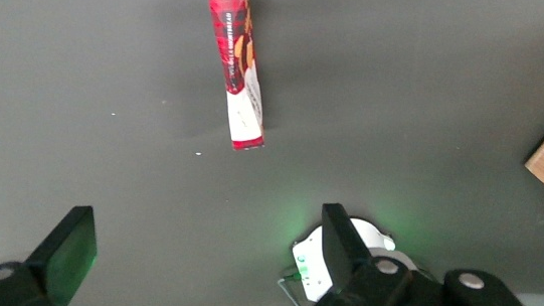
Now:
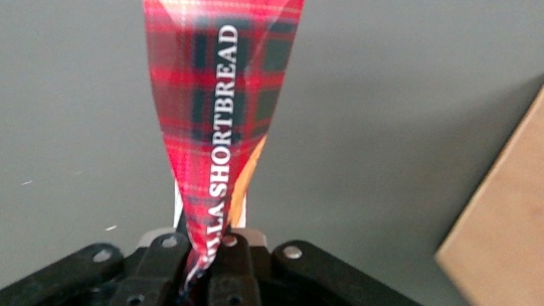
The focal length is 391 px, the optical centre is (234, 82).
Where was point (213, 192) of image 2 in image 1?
moved
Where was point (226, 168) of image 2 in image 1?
moved
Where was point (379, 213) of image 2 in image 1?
[468, 129]
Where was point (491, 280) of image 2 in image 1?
out of view
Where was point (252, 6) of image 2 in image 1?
moved
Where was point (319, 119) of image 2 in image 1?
[416, 35]
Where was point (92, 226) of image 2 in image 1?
[180, 152]
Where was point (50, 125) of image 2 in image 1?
[135, 54]
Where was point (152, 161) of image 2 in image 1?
hidden
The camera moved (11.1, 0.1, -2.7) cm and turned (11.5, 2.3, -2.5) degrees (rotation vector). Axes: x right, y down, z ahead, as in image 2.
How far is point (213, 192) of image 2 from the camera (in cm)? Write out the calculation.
Match in image 1: it moved, so can't triangulate
Estimated depth ~ 9.8 cm
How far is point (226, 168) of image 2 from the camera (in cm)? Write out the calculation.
Match in image 1: it moved, so can't triangulate
Estimated depth ~ 9.6 cm
